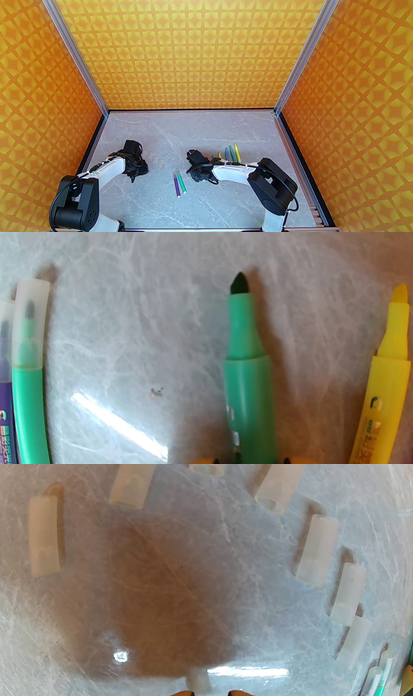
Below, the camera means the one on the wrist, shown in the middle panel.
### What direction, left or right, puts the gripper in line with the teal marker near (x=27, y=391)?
Left.

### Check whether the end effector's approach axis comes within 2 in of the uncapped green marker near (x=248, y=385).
Yes.

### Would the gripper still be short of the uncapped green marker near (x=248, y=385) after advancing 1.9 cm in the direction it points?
No.

